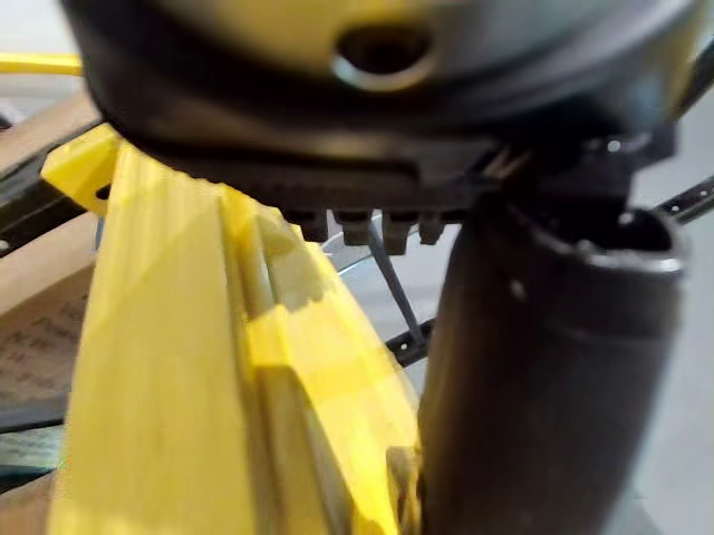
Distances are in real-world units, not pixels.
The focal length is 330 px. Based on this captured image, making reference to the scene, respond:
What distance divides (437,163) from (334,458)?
61mm

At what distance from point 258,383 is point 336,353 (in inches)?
0.99

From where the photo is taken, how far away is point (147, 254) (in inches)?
3.35

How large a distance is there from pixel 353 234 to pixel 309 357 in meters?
0.034

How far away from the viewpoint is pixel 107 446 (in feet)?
0.196

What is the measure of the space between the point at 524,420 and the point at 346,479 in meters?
0.043

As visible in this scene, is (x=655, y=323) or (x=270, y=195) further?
(x=270, y=195)

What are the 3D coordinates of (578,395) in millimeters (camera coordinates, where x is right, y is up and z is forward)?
(28, -15, 45)

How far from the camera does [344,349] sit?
9.2cm

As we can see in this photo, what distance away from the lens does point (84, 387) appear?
0.218 feet

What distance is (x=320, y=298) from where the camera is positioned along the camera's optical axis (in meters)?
0.098

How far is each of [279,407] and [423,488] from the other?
0.037 meters

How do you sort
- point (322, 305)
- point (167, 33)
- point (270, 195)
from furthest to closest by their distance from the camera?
point (322, 305) → point (270, 195) → point (167, 33)

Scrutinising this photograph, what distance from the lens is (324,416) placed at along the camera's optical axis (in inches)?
2.80

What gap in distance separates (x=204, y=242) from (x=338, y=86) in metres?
0.058

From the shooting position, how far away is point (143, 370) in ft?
0.220

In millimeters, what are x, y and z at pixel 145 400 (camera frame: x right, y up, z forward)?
(-42, -22, 63)

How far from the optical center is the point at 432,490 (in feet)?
0.225

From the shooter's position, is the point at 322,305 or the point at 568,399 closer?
the point at 568,399

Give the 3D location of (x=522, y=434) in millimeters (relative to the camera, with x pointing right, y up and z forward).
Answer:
(22, -22, 50)

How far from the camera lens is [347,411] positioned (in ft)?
0.262

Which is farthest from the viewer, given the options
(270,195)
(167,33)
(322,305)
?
(322,305)

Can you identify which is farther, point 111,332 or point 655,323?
point 111,332
